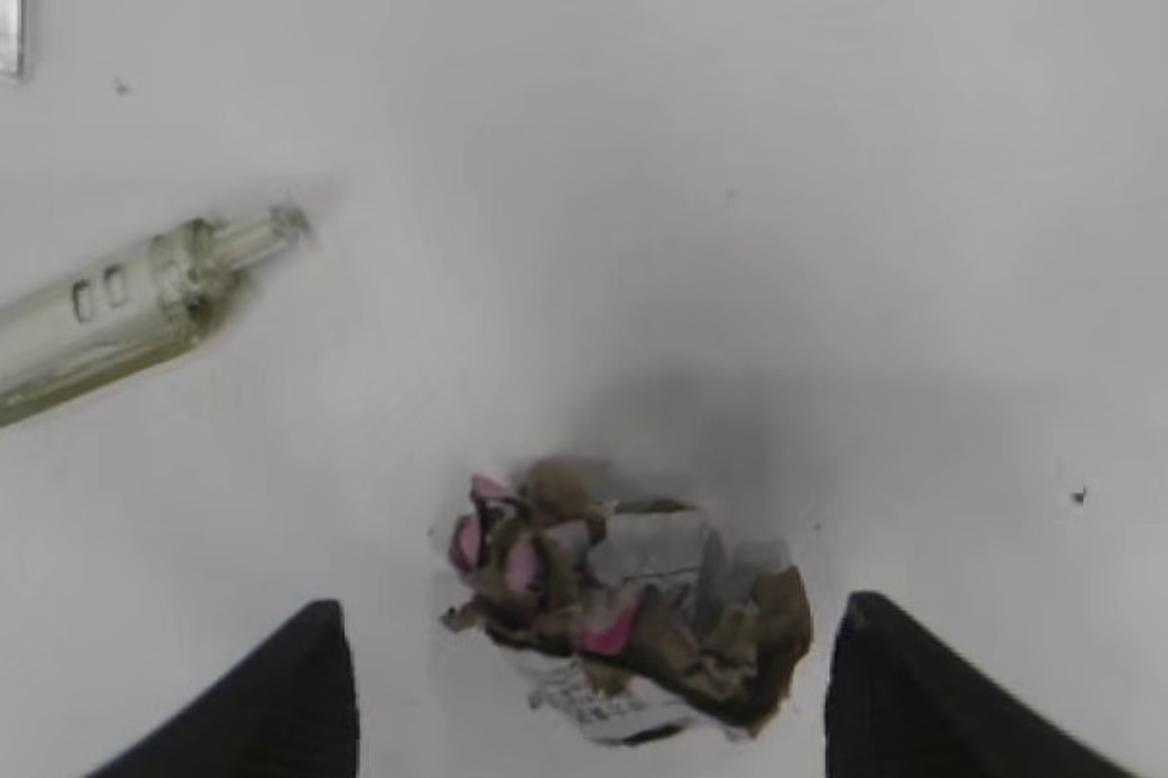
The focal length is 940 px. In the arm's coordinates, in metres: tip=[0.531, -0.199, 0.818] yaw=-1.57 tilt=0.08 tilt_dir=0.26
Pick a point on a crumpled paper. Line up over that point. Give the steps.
Crumpled paper: pixel (630, 617)
Going straight down, the gripper lands at: (585, 591)
Gap right in the image ≈ 0.006 m
Gap up in the image ≈ -0.003 m
Image right, in the arm's axes = (cos(yaw), sin(yaw)) = (cos(-1.57), sin(-1.57)) = (0.001, -1.000)
Image up, in the arm's axes = (-sin(yaw), cos(yaw)) = (1.000, 0.001)
Move = gap right * image right + gap up * image up = 0.006 * (0.001, -1.000) + (-0.003) * (1.000, 0.001) = (-0.003, -0.006) m
New position = tip + move = (0.531, -0.199) + (-0.003, -0.006) = (0.528, -0.205) m
Length of the move = sqrt((-0.003)^2 + (-0.006)^2) = 0.007 m
Already lined up (within 0.02 m)? 0.007 < 0.02, so yes
